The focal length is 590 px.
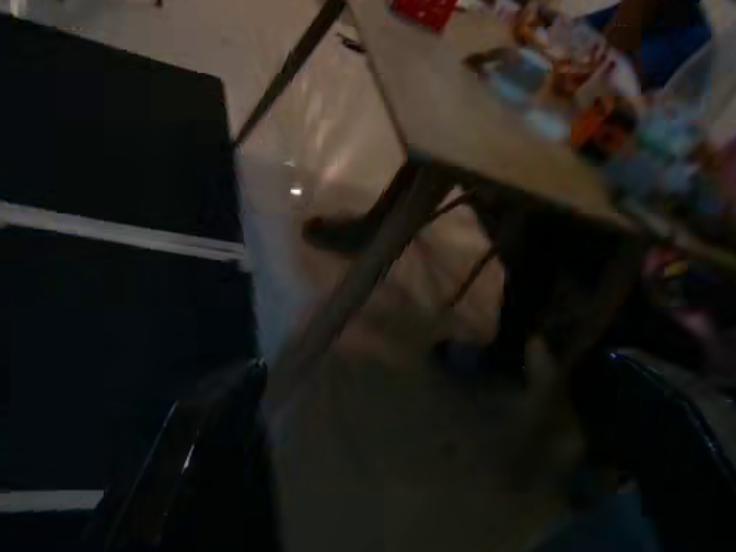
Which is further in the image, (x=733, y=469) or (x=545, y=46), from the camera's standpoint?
(x=545, y=46)

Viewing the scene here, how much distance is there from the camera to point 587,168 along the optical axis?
94.7 cm

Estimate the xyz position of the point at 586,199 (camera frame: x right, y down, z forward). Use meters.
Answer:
(0.324, -0.114, 0.860)

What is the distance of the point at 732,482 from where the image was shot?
7.3cm

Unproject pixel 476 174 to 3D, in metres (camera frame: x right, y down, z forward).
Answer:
(0.140, -0.131, 0.751)

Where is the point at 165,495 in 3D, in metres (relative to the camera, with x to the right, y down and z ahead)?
(-0.026, 0.028, 0.074)

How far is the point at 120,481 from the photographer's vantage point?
0.250 feet

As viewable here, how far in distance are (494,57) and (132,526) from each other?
1.089 meters

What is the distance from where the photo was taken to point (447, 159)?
2.407 feet

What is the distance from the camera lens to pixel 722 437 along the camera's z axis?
78 millimetres

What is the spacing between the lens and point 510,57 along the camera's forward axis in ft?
3.393

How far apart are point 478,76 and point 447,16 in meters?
0.138

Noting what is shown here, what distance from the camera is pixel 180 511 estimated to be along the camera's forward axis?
75mm

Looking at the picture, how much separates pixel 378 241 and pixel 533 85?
46.5 centimetres

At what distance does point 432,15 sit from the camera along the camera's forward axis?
1.043 meters

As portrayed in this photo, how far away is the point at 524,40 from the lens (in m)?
1.161

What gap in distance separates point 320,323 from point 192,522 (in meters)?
0.831

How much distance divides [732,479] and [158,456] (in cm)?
7.6
